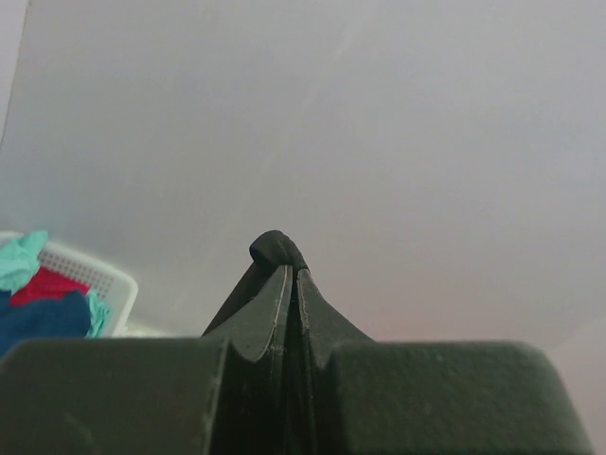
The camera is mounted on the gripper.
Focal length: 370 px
distance camera to the surface at (x=224, y=209) - 669 mm
closer to viewer the surface at (x=170, y=45) vs the surface at (x=264, y=318) - The surface at (x=264, y=318)
the surface at (x=26, y=303) depth value - 609 mm
